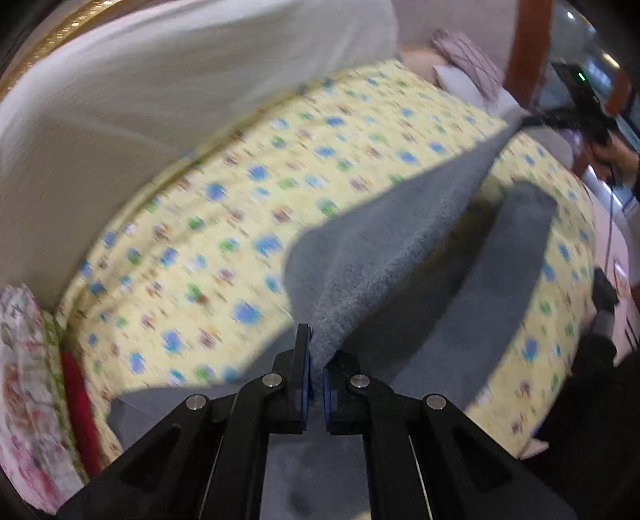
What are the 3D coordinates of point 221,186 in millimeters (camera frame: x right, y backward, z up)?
(-162, -392, 145)

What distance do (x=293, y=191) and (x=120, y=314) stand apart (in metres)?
0.37

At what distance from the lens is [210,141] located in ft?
1.26

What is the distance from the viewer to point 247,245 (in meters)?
0.36

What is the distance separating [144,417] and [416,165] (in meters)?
0.60

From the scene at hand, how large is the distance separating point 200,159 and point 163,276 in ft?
0.72

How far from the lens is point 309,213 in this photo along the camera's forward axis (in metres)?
0.37

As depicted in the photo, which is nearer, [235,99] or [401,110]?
[235,99]

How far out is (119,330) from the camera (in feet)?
1.04

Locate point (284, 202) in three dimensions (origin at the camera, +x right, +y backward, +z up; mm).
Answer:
(-48, -380, 107)

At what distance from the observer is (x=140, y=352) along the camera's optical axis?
30.2cm

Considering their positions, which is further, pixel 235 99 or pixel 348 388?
pixel 235 99

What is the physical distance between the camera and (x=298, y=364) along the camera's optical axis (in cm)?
8.8

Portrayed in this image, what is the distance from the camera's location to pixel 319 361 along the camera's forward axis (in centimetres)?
9.5

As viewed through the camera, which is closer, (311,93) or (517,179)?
(517,179)

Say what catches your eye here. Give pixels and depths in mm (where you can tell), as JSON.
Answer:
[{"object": "grey fleece pants", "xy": [384, 256]}, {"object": "yellow cartoon-print bedspread", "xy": [224, 224], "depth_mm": 376}]

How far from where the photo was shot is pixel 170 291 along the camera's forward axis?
33.8 cm

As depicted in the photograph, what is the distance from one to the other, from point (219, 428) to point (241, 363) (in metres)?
0.25
